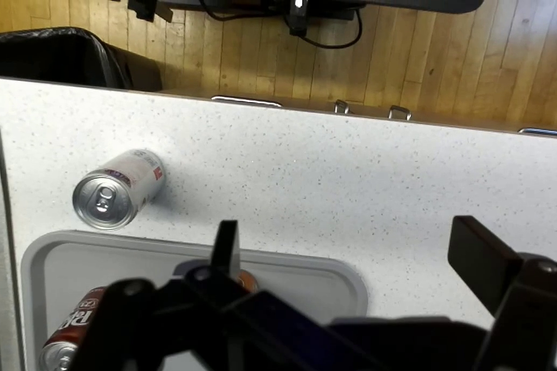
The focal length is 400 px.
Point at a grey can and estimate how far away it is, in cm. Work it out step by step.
Pixel: (117, 187)
Opposite edges: (99, 167), (140, 209)
Apparent span = √((140 − 99)² + (209 − 167)²) = 59 px
True span ≈ 5.1 cm
Depth = focal length × true span ÷ apparent span = 400 × 5.1 ÷ 59 = 34.6 cm
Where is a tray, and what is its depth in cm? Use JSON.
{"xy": [74, 261], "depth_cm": 47.7}
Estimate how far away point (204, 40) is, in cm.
117.3
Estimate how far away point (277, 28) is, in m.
1.16
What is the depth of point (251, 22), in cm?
115.7
